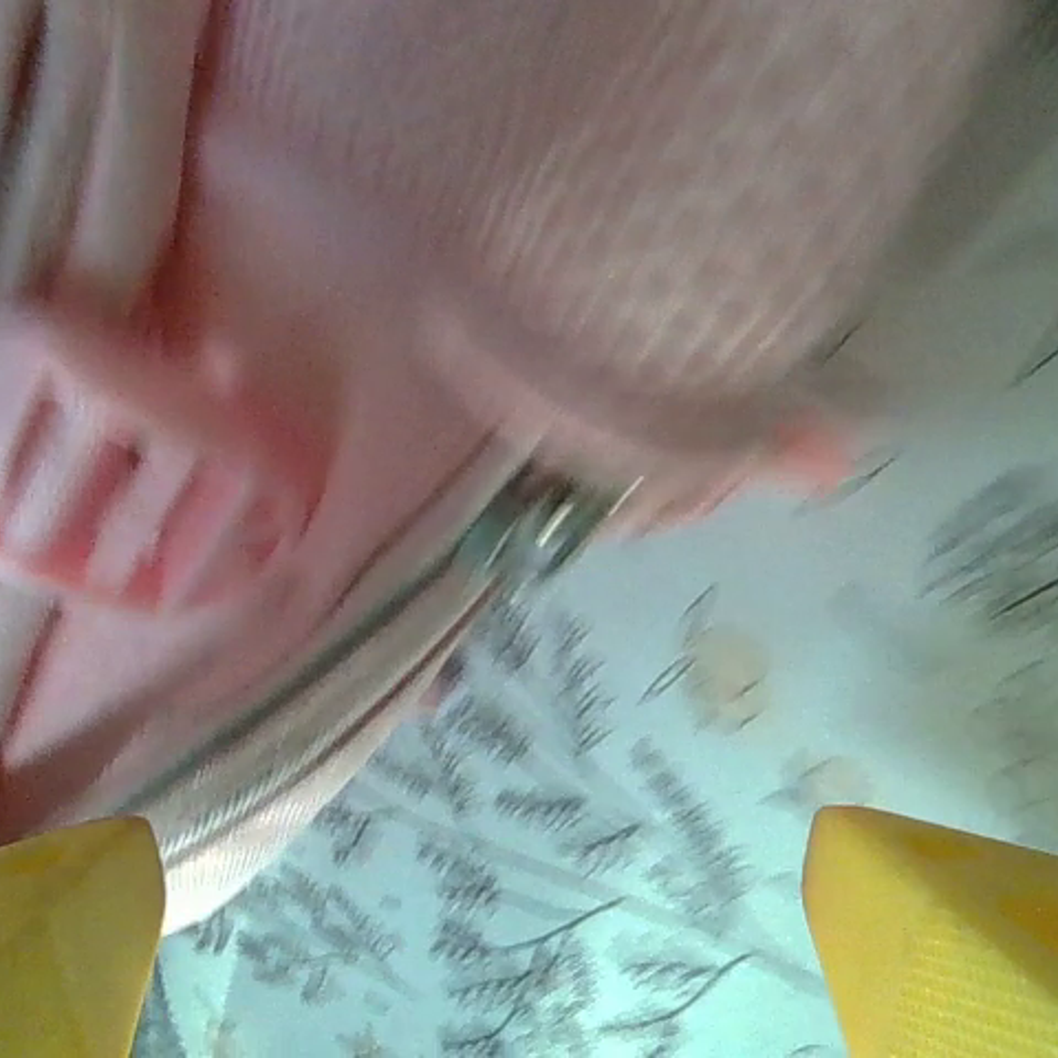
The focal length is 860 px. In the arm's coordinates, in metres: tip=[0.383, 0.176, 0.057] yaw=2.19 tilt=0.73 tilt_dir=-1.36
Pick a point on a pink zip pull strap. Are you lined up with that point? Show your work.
Pink zip pull strap: at (117, 472)
Going straight down, the gripper lands at: (662, 734)
Offset right in the image ≈ -0.036 m
Offset up in the image ≈ 0.041 m
Image right, in the arm's axes = (cos(yaw), sin(yaw)) = (cos(2.19), sin(2.19)) = (-0.580, 0.814)
Image up, in the arm's axes = (-sin(yaw), cos(yaw)) = (-0.814, -0.580)
Move = offset right * image right + offset up * image up = -0.036 * (-0.580, 0.814) + 0.041 * (-0.814, -0.580) = (-0.012, -0.053) m
Target = tip + move = (0.383, 0.176) + (-0.012, -0.053) = (0.371, 0.123) m
Distance to move = sqrt((-0.012)^2 + (-0.053)^2) = 0.054 m
Lined up (within 0.02 m)? 0.054 >= 0.02, so no
